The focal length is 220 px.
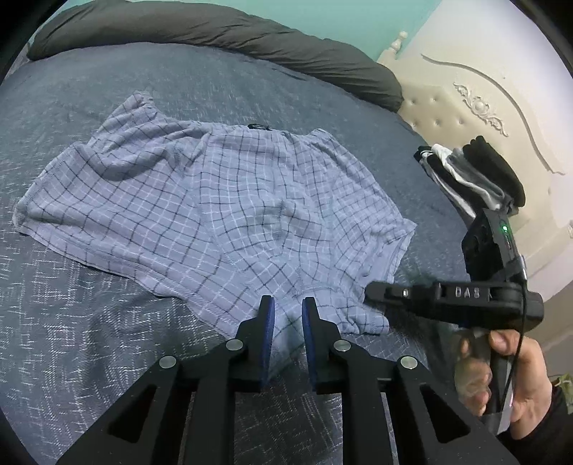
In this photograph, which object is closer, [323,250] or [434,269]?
[323,250]

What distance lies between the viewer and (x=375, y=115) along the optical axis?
2.388ft

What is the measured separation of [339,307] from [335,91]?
836mm

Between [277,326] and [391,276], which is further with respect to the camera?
[391,276]

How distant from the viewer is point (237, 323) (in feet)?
0.421

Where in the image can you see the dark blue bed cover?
(72,322)

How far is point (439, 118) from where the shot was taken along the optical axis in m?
0.737

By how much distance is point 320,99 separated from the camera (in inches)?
21.33

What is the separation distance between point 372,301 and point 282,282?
100 millimetres

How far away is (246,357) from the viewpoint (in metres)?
0.074

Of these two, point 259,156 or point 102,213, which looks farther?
point 259,156

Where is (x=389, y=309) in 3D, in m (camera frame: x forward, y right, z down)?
(0.205, 0.109, 0.069)

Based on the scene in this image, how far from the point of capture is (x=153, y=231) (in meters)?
0.140

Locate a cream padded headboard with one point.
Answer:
(465,107)

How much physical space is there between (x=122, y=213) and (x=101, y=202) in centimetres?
2.4

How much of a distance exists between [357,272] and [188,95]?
348 mm

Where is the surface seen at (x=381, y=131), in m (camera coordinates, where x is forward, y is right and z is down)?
(0.618, 0.321, -0.378)

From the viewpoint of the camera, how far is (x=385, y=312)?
0.662 feet

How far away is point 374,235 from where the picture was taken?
0.855 ft

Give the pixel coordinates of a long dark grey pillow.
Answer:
[214, 32]
